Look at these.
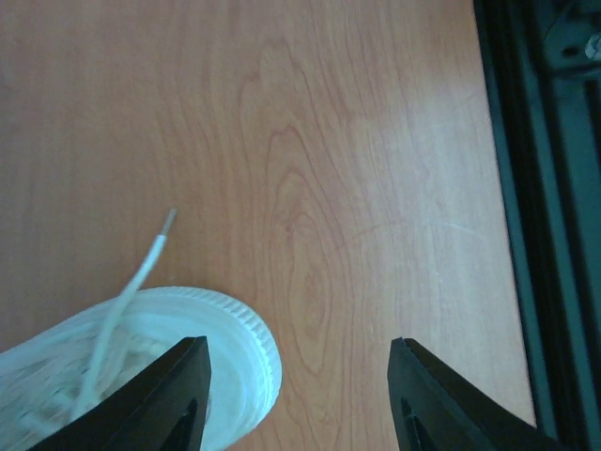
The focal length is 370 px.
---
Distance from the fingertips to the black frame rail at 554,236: 0.222 metres.
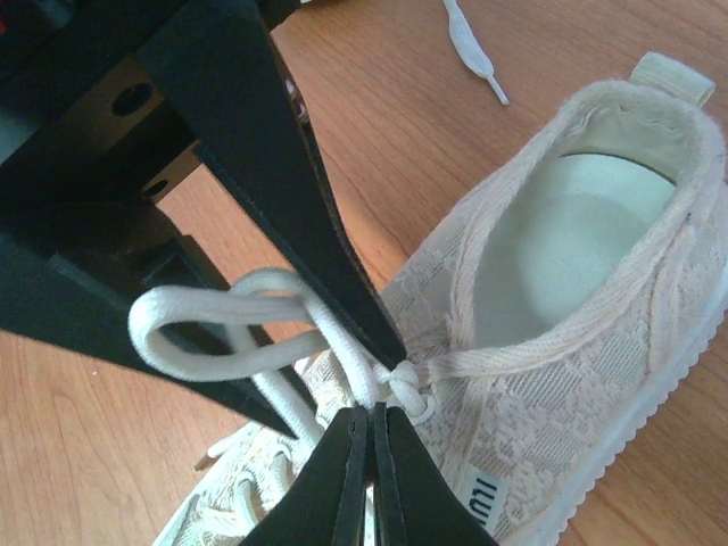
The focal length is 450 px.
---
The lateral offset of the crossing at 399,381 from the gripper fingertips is 0.007 metres right.
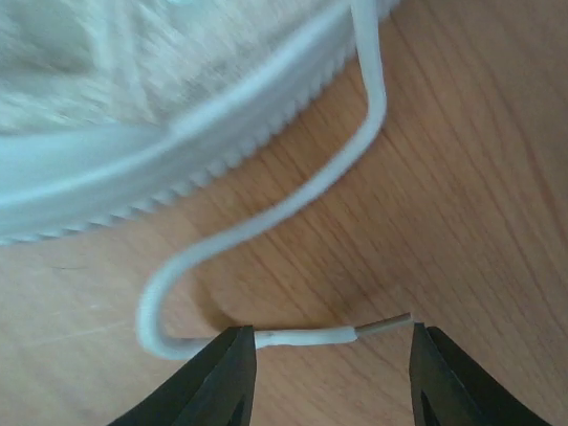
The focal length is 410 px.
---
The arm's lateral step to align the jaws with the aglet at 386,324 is 0.018 metres right.
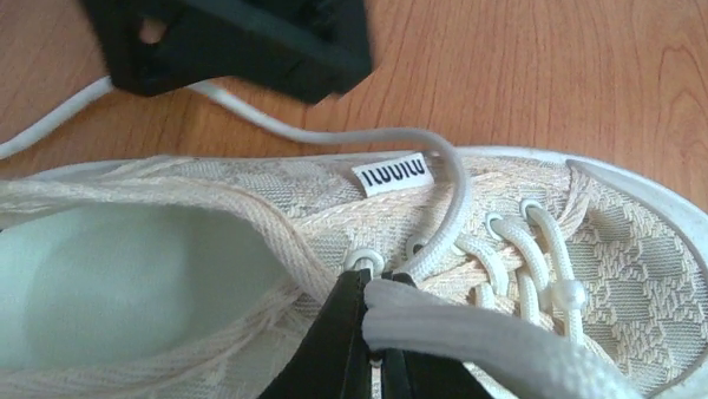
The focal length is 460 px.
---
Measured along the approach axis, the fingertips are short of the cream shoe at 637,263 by 0.046 metres.
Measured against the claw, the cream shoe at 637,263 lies right.
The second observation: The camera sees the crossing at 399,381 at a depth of 0.106 metres.
